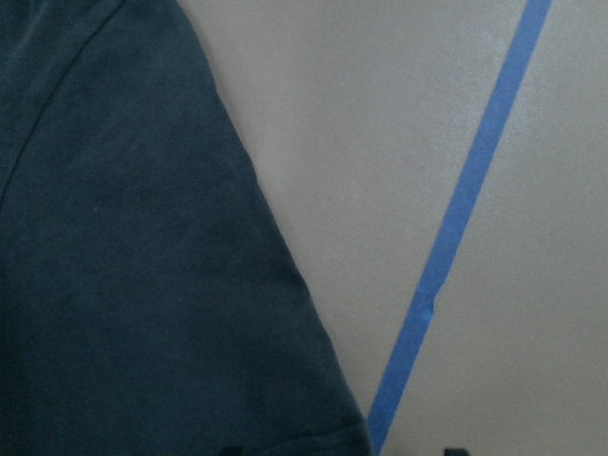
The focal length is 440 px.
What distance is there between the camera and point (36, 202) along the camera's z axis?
0.643 feet

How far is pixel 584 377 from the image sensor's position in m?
0.175

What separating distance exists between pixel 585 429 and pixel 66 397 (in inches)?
8.47

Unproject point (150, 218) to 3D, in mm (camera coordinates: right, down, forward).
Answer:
(-70, -3, 199)

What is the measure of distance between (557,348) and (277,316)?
114 millimetres

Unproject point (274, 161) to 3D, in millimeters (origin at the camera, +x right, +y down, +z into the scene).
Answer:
(-14, -29, 199)

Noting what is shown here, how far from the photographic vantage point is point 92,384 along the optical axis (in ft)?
0.625

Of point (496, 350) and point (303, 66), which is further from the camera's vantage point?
point (303, 66)

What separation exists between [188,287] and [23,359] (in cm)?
8.1

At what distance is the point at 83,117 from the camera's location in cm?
20.0

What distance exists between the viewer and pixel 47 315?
195 mm

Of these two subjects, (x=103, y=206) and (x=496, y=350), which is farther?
(x=103, y=206)

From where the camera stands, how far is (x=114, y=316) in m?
0.193

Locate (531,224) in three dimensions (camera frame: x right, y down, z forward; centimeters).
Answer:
(9.5, -0.1, 18.5)

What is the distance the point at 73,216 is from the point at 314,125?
117mm

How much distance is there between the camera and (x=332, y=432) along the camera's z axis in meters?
0.177

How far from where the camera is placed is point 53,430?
190 mm

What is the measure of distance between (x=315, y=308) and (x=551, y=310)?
3.80 inches

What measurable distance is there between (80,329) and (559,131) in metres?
0.226

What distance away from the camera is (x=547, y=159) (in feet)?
0.615
